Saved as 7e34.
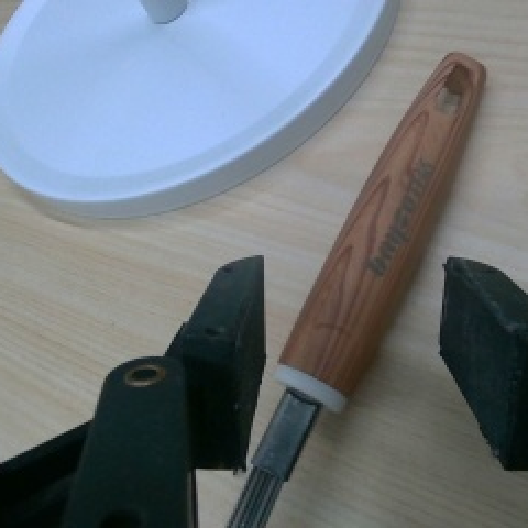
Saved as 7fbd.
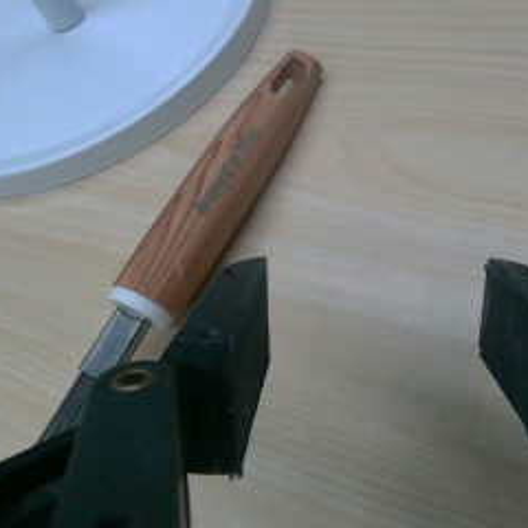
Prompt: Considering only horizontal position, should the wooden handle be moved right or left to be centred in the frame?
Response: right

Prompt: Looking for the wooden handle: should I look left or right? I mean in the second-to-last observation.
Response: right

